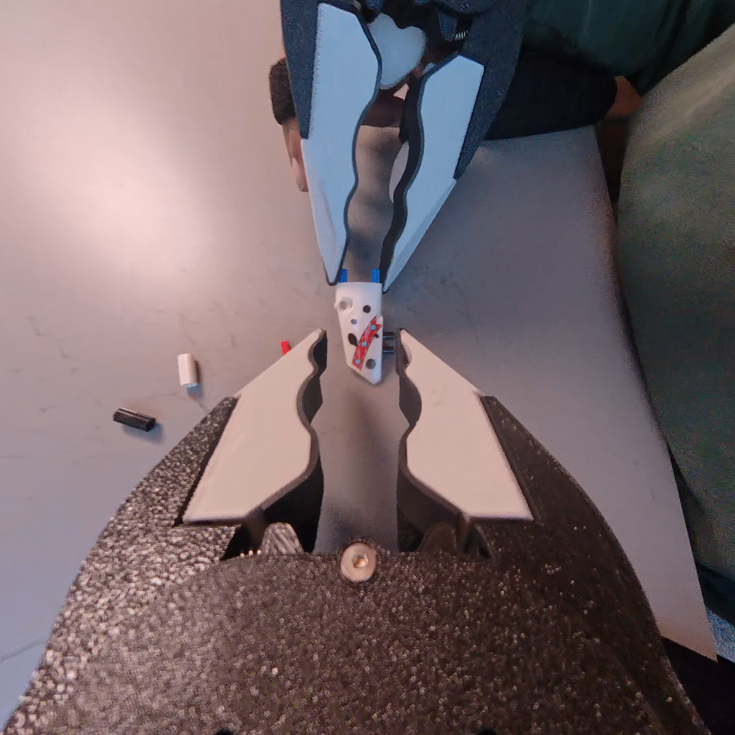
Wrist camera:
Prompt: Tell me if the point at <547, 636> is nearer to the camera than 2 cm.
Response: nope

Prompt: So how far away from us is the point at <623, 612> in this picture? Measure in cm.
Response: 5.0 cm

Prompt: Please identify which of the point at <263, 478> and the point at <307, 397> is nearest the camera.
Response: the point at <263, 478>

